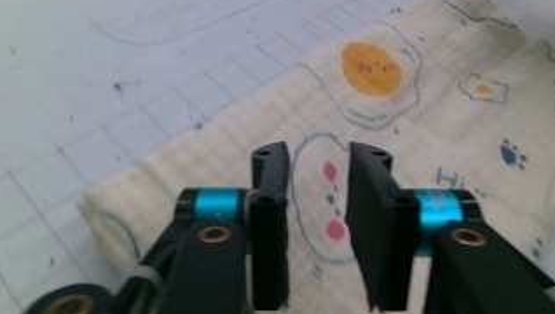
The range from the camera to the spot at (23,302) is 121 mm.
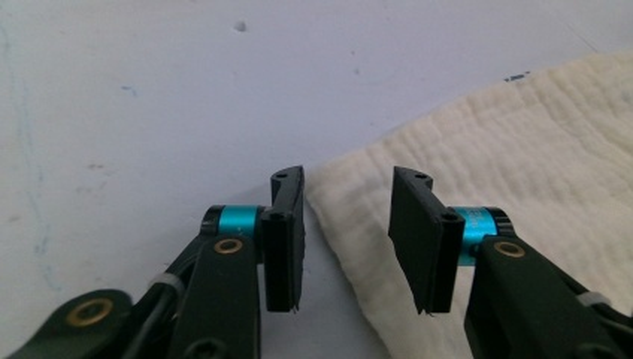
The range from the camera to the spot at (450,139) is 139 mm.
